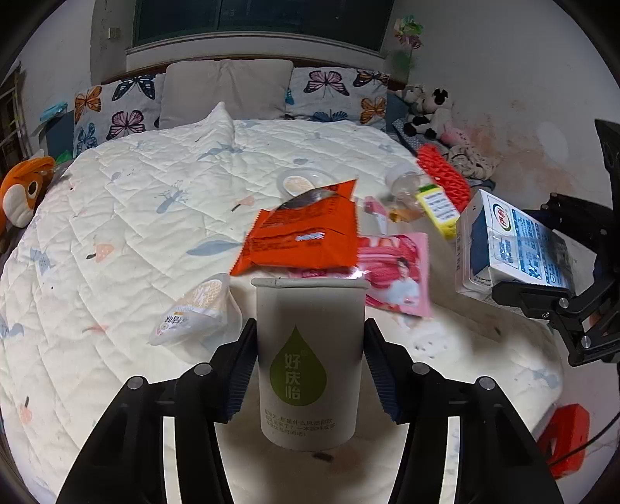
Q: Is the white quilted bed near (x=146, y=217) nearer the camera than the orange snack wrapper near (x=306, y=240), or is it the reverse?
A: The orange snack wrapper.
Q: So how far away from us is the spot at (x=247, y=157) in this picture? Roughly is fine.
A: 31 cm.
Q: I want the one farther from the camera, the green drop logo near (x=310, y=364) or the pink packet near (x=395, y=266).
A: The pink packet.
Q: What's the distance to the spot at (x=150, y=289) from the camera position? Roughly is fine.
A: 17 cm.
